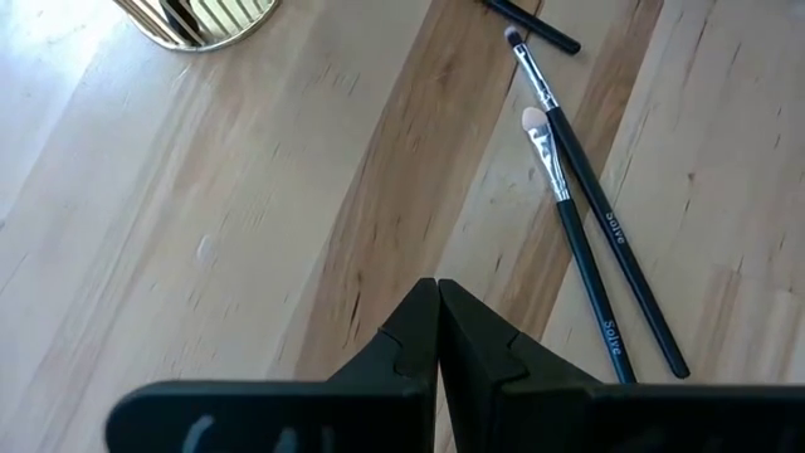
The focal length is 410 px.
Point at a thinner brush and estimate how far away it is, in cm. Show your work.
Position in the image: (569, 144)
Endpoints: (510, 26), (685, 376)
Size in the image = sqrt((685 - 510)**2 + (376 - 26)**2) = 391 px
Real size ~ 14.3 cm
Distance = focal length * real size / size in the image = 410 * 14.3 / 391 = 15.0 cm
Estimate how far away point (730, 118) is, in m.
0.151
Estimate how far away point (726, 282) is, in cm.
14.2
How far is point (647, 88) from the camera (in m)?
0.156
